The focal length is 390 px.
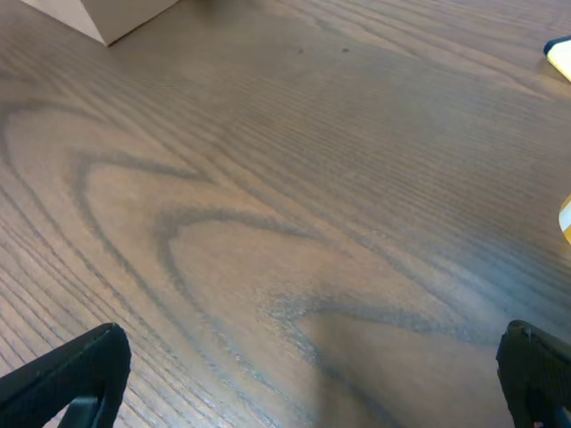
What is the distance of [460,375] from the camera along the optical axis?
0.572 ft

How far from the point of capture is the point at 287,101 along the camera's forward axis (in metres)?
0.29

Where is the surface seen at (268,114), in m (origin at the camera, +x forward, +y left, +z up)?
(0.288, 0.012, 0.074)

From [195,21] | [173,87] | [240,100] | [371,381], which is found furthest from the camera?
[195,21]

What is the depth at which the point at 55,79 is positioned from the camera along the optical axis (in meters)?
0.35

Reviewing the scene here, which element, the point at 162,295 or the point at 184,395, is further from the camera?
the point at 162,295

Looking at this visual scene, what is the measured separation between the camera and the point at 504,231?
0.689 ft

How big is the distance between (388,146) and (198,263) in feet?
0.47

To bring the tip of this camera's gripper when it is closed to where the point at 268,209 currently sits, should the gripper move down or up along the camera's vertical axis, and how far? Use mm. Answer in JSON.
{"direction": "up", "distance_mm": 37}

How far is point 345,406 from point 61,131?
11.36 inches

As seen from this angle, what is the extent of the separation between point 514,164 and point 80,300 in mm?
273

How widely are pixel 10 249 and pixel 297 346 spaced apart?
0.643ft

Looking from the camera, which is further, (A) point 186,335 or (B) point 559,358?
(A) point 186,335

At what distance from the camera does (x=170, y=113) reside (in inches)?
11.99

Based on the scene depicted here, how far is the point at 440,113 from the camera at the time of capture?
10.45 inches

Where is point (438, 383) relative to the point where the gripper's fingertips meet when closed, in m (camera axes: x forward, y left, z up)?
(0.079, -0.065, -0.044)

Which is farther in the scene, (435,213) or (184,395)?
(435,213)

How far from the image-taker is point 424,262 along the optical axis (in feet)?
0.68

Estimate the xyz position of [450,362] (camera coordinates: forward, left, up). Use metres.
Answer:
(0.178, -0.078, -0.070)

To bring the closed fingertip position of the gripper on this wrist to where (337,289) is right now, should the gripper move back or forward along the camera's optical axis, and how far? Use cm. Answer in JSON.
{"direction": "forward", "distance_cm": 11.2}

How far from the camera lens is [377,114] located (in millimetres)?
273

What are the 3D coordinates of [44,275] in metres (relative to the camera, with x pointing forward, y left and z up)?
(0.239, 0.144, -0.037)

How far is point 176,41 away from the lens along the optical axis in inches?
14.16

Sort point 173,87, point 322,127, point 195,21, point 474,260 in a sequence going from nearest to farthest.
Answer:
point 474,260
point 322,127
point 173,87
point 195,21

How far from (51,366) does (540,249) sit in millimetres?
223

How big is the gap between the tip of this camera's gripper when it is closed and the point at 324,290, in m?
0.11

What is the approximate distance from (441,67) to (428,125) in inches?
2.56
